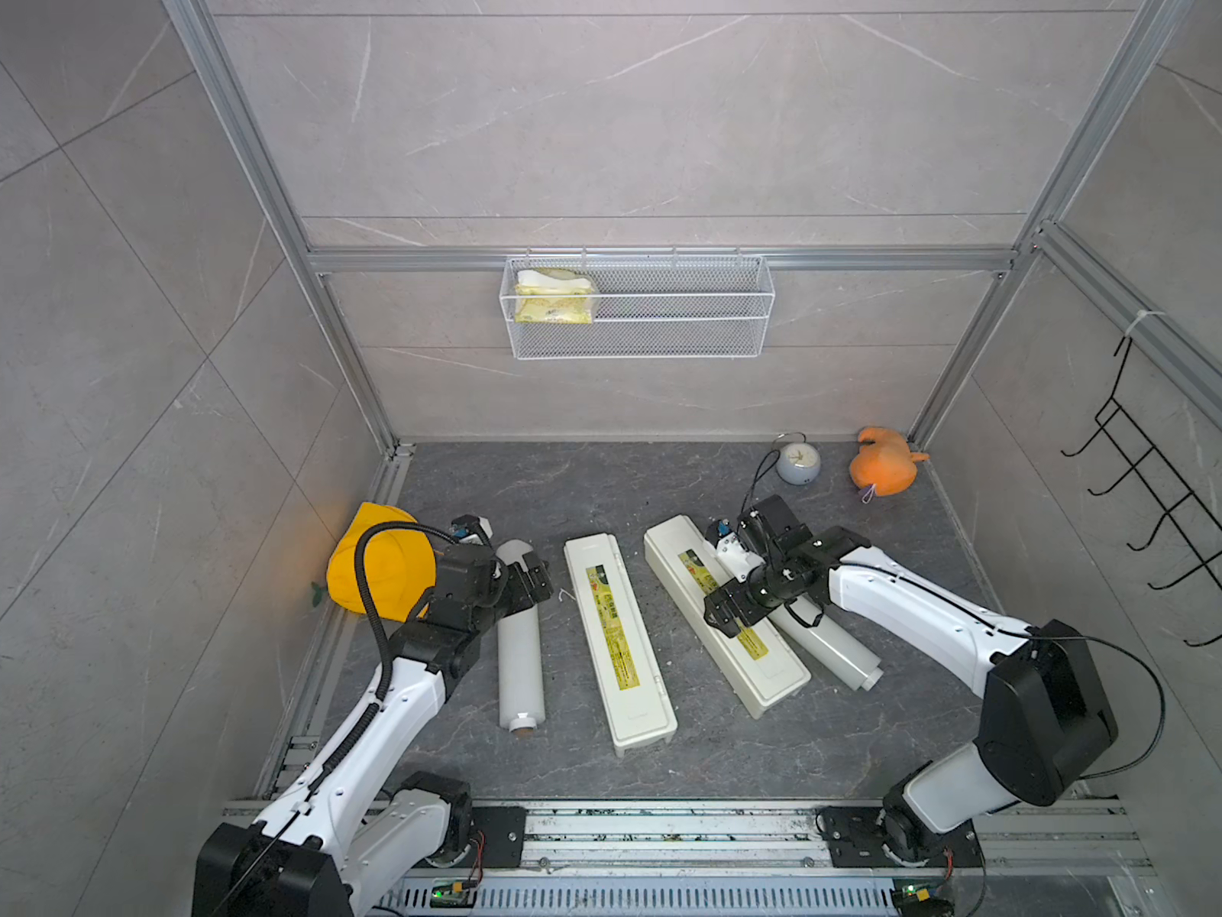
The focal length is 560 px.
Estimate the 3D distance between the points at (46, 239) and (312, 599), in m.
0.62
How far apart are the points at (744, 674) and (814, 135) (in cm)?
79.0
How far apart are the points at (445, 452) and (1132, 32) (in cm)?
126.1
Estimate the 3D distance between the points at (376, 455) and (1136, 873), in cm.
146.0
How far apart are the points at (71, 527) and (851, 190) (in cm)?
108.6
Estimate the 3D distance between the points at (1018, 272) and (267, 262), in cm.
122.1
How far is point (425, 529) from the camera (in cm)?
70.8
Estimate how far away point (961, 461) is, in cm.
114.1
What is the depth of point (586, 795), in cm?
79.2
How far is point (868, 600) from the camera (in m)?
0.57
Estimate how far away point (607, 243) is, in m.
0.93
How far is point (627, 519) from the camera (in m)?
1.09
